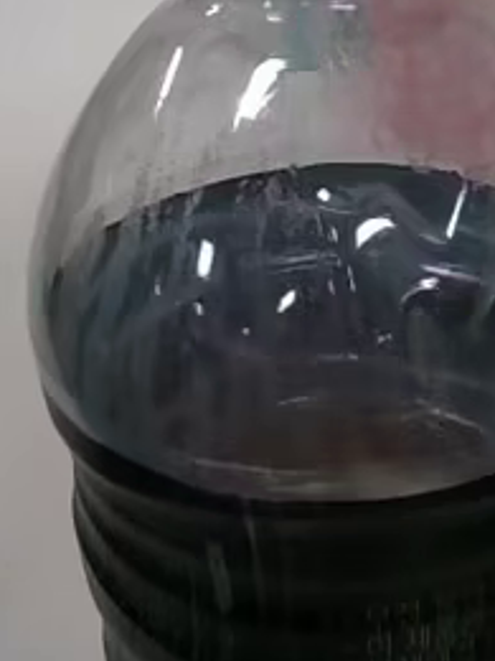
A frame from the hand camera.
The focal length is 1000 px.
How do pixel [29, 565] and pixel [112, 568] compare, which is closer to the camera?
a: pixel [112, 568]
b: pixel [29, 565]
a
How far is pixel [293, 586] to pixel [460, 446], in cm?
2.0 cm
What's the range from the camera to pixel [460, 446]?
a: 2.6 cm
b: 9.0 cm
c: 1.4 cm
d: 4.8 cm
b
